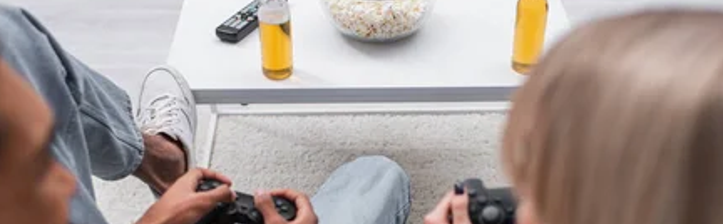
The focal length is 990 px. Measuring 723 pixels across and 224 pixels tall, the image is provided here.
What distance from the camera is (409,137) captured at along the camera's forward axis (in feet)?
6.13

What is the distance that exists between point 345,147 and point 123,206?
41 centimetres

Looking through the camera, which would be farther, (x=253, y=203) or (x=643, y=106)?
(x=253, y=203)

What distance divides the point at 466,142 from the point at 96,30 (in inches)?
35.6

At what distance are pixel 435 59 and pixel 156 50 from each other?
0.90 metres

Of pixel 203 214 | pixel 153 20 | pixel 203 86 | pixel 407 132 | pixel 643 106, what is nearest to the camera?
pixel 643 106

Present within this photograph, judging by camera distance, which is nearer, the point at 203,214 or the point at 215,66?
the point at 203,214

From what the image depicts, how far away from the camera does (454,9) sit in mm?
1581

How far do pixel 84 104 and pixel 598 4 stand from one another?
144 cm

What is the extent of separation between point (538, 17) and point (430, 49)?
18 cm

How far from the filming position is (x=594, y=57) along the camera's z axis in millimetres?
569

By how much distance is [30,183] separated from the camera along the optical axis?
2.01ft

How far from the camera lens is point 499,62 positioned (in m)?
1.43

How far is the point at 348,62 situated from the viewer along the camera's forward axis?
1.44 m

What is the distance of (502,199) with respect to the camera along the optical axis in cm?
99

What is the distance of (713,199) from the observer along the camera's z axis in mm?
550

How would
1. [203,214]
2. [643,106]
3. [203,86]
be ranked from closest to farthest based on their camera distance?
[643,106], [203,214], [203,86]

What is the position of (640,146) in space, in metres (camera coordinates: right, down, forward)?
(0.16, 0.02, 0.55)

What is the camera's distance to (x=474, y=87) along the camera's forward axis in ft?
4.52

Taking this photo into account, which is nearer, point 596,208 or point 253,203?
point 596,208

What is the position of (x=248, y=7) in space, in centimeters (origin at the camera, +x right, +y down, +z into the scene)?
(-18, -16, 155)

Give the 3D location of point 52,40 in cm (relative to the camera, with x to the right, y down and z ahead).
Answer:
(-35, -8, 114)

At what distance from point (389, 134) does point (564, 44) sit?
4.22 ft
